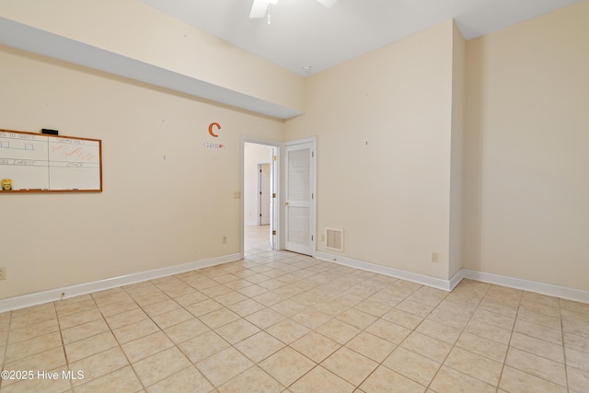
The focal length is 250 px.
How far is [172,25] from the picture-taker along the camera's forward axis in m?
3.07

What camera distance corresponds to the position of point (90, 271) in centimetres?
308

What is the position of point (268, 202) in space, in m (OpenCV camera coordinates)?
(-0.97, 0.24, 9.21)

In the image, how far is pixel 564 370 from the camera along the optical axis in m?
1.79

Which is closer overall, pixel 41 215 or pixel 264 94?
pixel 41 215

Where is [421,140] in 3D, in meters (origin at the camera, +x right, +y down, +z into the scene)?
(1.73, -0.76, 3.39)

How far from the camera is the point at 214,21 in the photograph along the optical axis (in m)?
3.14

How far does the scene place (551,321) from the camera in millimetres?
2438

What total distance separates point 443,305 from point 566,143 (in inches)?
93.9

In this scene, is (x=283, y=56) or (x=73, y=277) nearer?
(x=73, y=277)

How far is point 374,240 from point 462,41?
3.06 meters

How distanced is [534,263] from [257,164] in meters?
7.54

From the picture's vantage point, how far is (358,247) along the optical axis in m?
4.11

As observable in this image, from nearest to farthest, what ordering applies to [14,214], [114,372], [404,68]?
[114,372] < [14,214] < [404,68]

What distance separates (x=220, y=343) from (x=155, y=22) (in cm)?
355

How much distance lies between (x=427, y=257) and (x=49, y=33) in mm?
4852

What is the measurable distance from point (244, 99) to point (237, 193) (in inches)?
63.3

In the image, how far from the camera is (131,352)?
6.46 ft

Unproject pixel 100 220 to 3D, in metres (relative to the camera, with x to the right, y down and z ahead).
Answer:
(-2.45, 0.30, 3.15)

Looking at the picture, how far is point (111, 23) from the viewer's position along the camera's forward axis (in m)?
2.66

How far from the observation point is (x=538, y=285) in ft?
10.1

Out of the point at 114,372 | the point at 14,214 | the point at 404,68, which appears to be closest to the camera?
the point at 114,372

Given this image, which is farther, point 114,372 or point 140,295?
point 140,295
